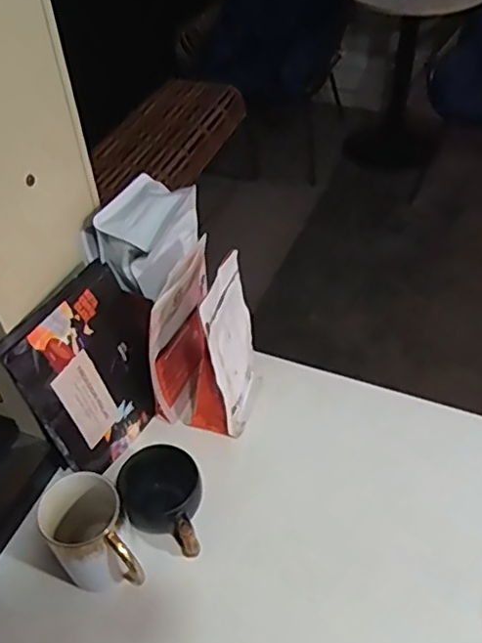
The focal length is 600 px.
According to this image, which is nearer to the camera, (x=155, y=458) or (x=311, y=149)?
(x=155, y=458)

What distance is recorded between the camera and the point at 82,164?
1.795ft

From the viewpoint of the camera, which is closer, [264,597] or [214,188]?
[264,597]

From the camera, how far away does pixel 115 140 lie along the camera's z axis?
1.947m

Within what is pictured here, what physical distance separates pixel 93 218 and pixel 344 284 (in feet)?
5.066

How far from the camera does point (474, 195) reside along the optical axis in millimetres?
2187

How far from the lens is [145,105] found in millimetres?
2130

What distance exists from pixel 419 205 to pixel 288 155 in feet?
1.729

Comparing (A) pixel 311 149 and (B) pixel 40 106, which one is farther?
(A) pixel 311 149

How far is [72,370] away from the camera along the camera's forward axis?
1.803ft

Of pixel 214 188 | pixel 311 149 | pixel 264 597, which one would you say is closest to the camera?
pixel 264 597

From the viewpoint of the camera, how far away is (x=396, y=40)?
7.955 ft

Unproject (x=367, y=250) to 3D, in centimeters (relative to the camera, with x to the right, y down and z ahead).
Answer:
(44.2, -24.7, 216.1)

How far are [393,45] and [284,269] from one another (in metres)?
1.072

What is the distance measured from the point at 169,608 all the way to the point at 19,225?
0.353m

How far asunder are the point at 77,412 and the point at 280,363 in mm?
251

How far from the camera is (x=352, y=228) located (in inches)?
87.72

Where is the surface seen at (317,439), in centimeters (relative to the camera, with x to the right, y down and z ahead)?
(9.0, 13.9, 71.0)

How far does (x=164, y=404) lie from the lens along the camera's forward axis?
0.653 metres

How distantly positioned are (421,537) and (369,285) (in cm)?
142.4

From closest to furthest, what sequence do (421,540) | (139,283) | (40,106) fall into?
1. (40,106)
2. (139,283)
3. (421,540)

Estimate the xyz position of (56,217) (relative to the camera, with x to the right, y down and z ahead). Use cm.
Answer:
(-16.3, -9.1, 53.2)

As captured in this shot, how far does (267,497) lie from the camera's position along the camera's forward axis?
0.700 metres
